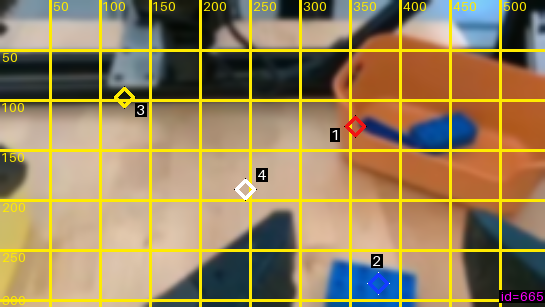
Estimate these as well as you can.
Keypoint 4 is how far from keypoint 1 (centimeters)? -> 11.3 cm
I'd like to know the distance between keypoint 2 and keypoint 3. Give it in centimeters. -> 33.4 cm
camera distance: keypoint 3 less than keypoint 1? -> no
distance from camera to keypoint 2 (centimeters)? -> 37.2 cm
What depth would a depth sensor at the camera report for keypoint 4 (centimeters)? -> 47.2 cm
